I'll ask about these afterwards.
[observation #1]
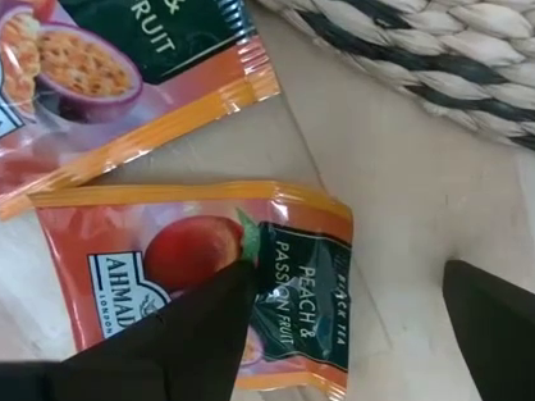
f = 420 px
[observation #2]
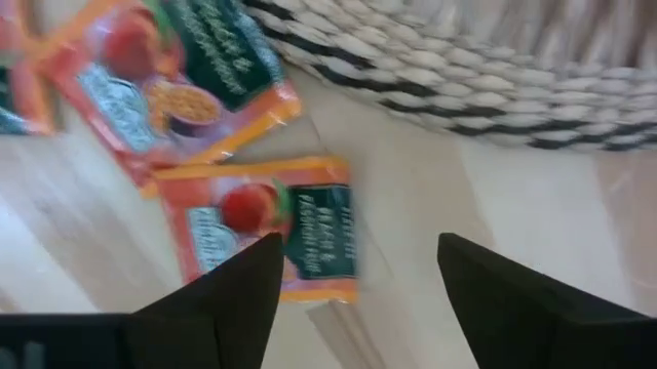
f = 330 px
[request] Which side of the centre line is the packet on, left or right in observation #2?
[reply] left
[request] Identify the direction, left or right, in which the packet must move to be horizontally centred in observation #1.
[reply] right
